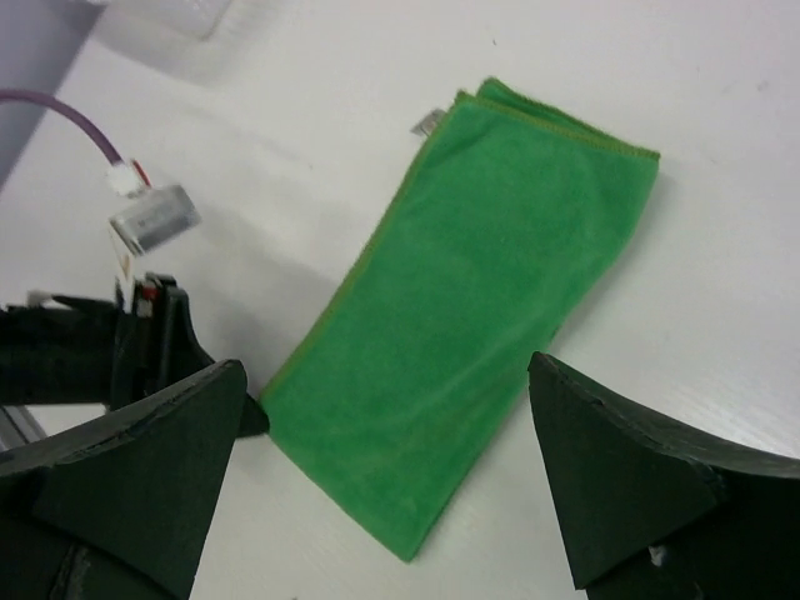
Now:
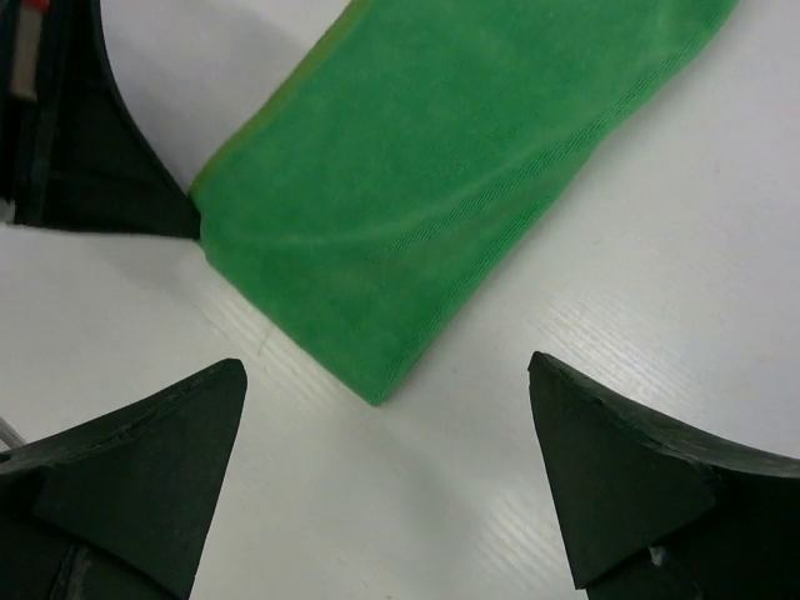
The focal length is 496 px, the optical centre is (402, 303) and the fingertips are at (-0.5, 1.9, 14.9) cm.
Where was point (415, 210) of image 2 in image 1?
[420, 399]
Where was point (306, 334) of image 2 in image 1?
[350, 504]
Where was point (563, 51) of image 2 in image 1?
[515, 265]
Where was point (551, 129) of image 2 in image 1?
[513, 327]
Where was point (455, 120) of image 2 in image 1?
[442, 327]
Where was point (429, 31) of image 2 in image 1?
[417, 263]
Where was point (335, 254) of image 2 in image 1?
[365, 439]
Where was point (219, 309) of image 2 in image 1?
[292, 490]
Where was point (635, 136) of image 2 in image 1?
[586, 322]
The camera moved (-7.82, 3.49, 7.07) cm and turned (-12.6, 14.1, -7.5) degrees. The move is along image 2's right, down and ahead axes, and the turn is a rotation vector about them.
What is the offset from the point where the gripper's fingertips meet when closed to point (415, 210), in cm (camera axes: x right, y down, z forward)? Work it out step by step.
In image 1: (420, 399)
Lens distortion: small
Without the rotation = (420, 399) rotated by (12.6, -14.1, 7.5) degrees = (291, 283)
Disparity in x = 291 − 415 = -124 px
Pixels from centre = 291 − 402 = -111 px
Depth = (focal length × move right − pixels from centre × move ahead) / disparity = (496 × (-7.82) − (-111) × 7.07) / (-124) = (-3878.72 − (-784.77)) / (-124) = -3093.95 / (-124) = 25.0 cm
Right of the camera = (x − centre x) × depth / focal length = (415 − 402) × 25.0 / 496 = 0.7 cm
Down from the camera = (y − centre y) × depth / focal length = (210 − 303) × 25.0 / 496 = -4.7 cm
Offset = (right, down, depth) − fingertips = (0.7, -4.7, 25.0) − (-0.5, 1.9, 14.9) = (1.2, -6.6, 10.1) cm
Would closing now pinch that exact spot? no
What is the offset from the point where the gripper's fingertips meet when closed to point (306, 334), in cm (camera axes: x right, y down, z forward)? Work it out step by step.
In image 1: (350, 504)
Lens distortion: small
Without the rotation = (350, 504) rotated by (12.6, -14.1, 7.5) degrees = (208, 377)
Disparity in x = 208 − 306 = -98 px
Pixels from centre = 208 − 402 = -194 px
Depth = (focal length × move right − pixels from centre × move ahead) / disparity = (496 × (-7.82) − (-194) × 7.07) / (-98) = (-3878.72 − (-1371.58)) / (-98) = -2507.14 / (-98) = 25.6 cm
Right of the camera = (x − centre x) × depth / focal length = (306 − 402) × 25.6 / 496 = -5.0 cm
Down from the camera = (y − centre y) × depth / focal length = (334 − 303) × 25.6 / 496 = 1.6 cm
Offset = (right, down, depth) − fingertips = (-5.0, 1.6, 25.6) − (-0.5, 1.9, 14.9) = (-4.5, -0.3, 10.7) cm
Would closing now pinch that exact spot? no
